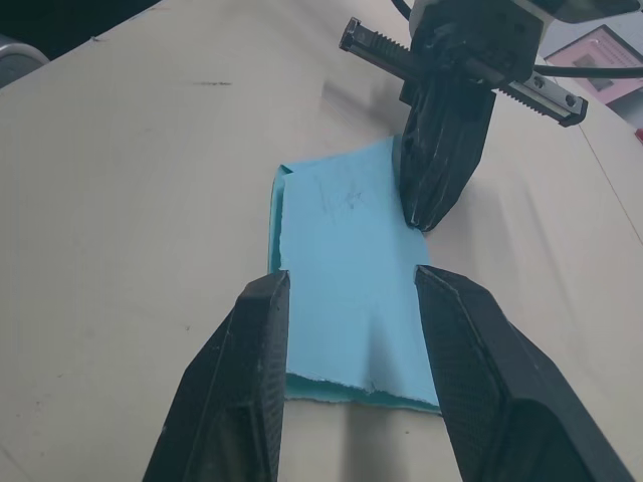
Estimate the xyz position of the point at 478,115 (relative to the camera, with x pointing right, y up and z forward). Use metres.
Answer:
(0.069, 0.054, 0.172)

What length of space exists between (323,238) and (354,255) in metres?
0.01

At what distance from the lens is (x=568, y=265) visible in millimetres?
237

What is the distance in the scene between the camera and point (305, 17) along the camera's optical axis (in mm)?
242

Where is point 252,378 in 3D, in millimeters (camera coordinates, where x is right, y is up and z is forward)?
(-11, -22, 63)

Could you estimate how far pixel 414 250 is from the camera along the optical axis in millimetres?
171

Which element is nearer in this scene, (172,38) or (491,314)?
(491,314)

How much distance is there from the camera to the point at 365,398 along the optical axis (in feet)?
0.38

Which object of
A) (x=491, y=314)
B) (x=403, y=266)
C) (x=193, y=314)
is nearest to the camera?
(x=491, y=314)

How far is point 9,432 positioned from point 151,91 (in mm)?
118

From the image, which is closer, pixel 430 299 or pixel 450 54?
pixel 430 299

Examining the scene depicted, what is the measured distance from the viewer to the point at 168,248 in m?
0.12

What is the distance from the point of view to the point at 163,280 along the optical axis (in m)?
0.11

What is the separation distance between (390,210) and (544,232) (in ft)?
0.42

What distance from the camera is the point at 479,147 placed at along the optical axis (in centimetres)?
17.1

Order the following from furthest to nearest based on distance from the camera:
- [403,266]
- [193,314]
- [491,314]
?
[403,266], [193,314], [491,314]

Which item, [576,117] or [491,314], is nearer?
[491,314]

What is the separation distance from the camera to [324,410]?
11.1 cm

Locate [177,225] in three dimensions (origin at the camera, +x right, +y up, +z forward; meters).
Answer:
(-0.045, 0.004, 0.123)

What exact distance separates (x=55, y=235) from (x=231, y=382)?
0.08 m

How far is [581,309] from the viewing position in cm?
21.7

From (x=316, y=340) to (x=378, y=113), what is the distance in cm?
15.0

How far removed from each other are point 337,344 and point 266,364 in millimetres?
56
